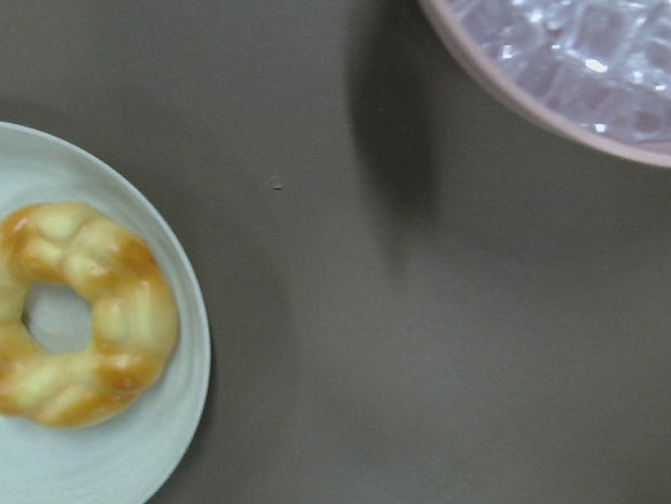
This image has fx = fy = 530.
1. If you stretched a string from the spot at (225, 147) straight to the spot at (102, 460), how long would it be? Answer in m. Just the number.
0.169
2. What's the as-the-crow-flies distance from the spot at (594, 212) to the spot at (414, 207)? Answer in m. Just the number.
0.090
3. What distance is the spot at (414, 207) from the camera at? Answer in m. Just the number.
0.261
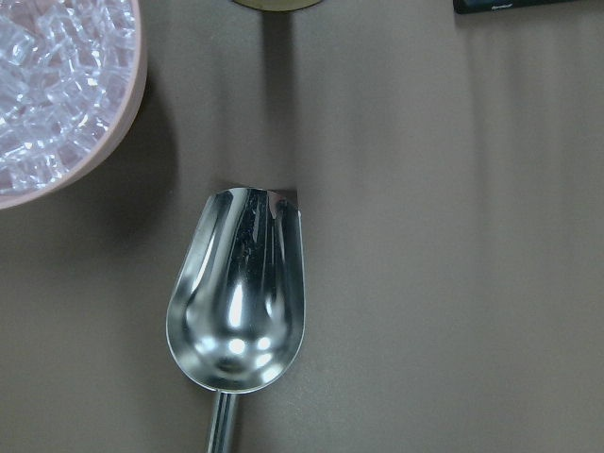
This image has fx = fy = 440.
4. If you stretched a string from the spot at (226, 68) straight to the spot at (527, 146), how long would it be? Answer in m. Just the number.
0.248
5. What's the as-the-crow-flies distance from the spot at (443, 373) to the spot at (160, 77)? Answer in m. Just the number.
0.327
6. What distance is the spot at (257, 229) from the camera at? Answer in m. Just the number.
0.327
